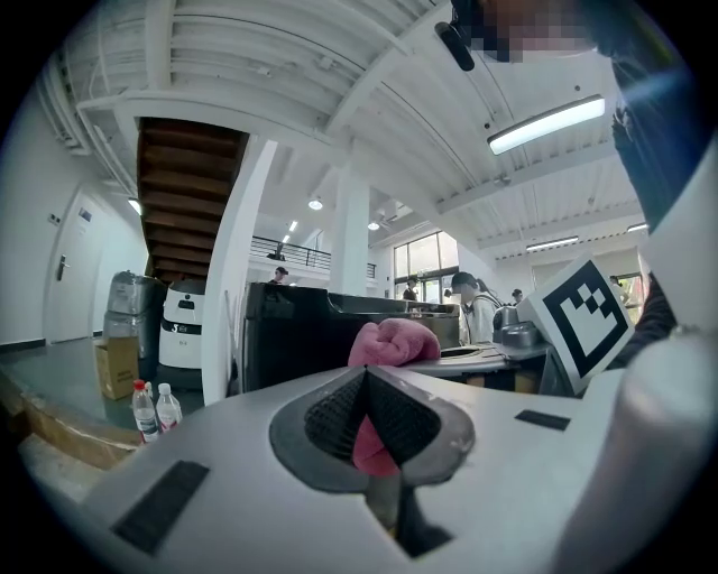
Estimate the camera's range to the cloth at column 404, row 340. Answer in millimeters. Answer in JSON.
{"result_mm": 134}
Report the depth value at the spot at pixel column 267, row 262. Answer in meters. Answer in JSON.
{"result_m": 5.790}
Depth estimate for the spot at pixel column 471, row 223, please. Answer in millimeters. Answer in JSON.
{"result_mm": 2879}
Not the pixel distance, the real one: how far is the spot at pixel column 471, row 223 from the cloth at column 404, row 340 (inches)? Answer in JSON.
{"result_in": 143.1}
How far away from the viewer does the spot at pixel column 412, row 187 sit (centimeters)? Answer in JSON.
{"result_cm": 202.7}
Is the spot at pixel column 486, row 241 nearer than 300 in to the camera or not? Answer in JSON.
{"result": true}
